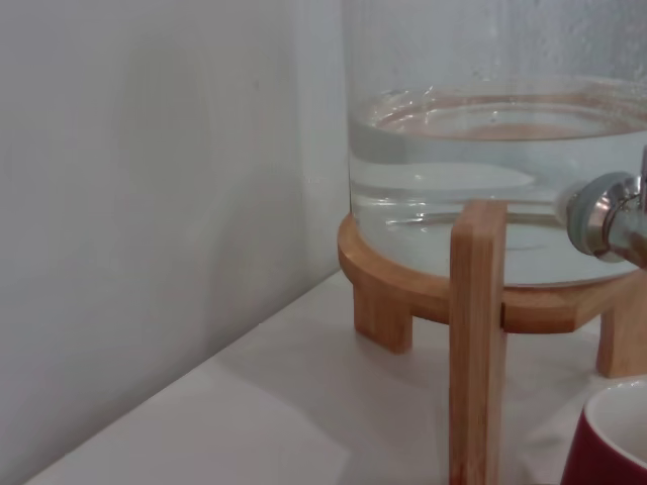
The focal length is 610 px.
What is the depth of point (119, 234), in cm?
32.7
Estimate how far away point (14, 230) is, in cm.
28.3
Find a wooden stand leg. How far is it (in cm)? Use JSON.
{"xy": [382, 318], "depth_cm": 37.1}
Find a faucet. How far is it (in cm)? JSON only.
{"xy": [603, 212], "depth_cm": 21.4}
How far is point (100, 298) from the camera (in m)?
0.326
